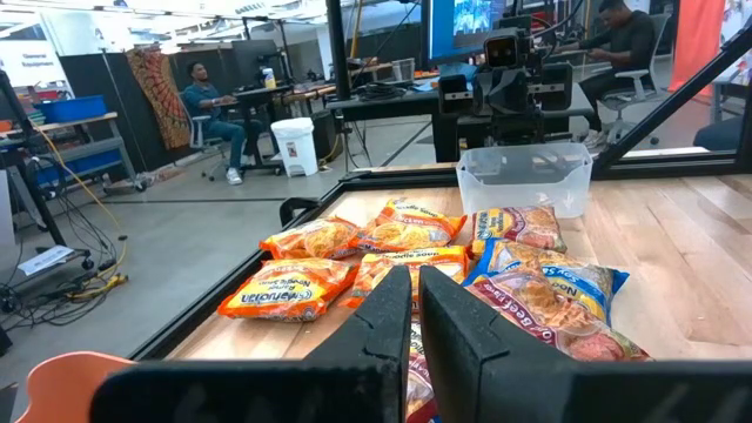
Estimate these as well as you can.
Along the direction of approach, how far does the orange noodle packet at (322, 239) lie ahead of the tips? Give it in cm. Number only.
39.4
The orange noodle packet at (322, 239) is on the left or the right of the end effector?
left
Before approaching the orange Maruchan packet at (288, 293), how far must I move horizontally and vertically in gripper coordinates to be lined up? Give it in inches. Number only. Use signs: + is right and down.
(-4.4, 6.6)
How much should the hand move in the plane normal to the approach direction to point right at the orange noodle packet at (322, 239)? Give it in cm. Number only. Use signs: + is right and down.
(-9.1, 15.9)
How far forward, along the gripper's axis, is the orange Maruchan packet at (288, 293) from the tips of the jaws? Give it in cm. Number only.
26.8
